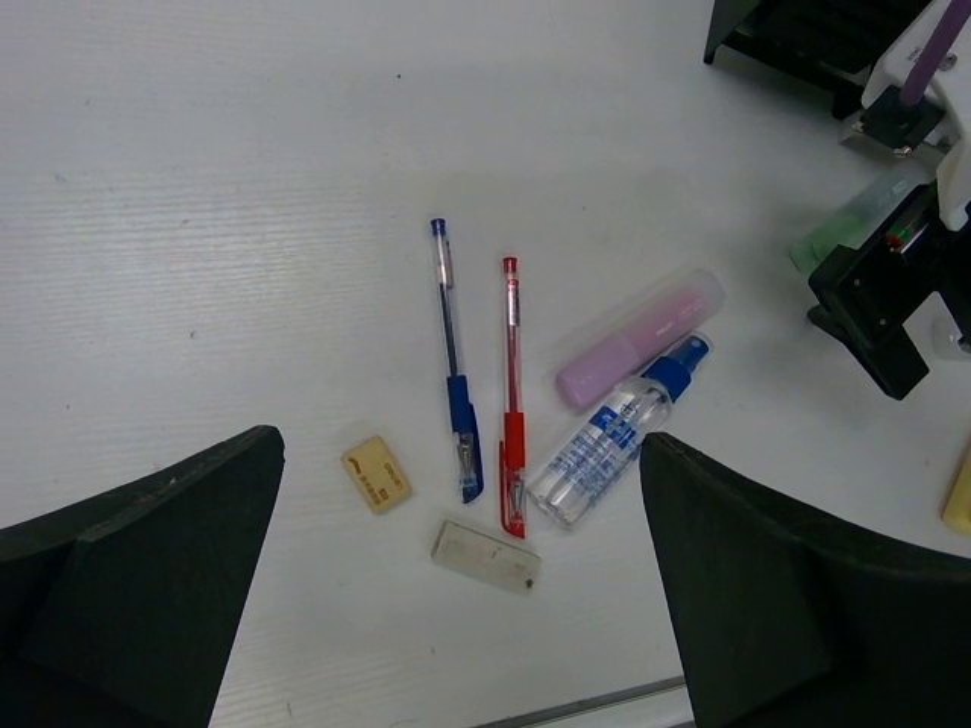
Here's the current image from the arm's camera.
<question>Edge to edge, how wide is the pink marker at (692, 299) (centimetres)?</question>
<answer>2.2 cm</answer>
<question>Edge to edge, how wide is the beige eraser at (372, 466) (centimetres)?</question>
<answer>2.1 cm</answer>
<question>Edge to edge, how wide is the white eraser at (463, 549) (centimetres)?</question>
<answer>2.1 cm</answer>
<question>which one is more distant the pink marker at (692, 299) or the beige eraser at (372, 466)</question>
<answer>The pink marker</answer>
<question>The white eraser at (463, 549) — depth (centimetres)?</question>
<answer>29.2 cm</answer>
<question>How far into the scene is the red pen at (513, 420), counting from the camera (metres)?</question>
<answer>0.308 m</answer>
